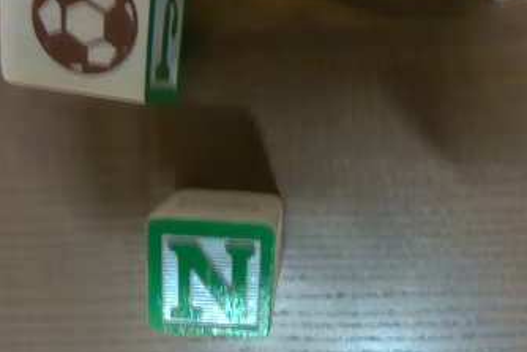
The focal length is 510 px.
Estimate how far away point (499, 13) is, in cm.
13.0
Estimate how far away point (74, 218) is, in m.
0.147
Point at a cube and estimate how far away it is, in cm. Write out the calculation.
Pixel: (92, 13)
Edge pixels: (0, 29), (183, 29)
Span in pixels = 183 − 0 = 183 px
Physical span ≈ 3.9 cm
Depth = focal length × physical span / span in pixels = 510 × 3.9 / 183 = 10.9 cm
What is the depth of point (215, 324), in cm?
12.2
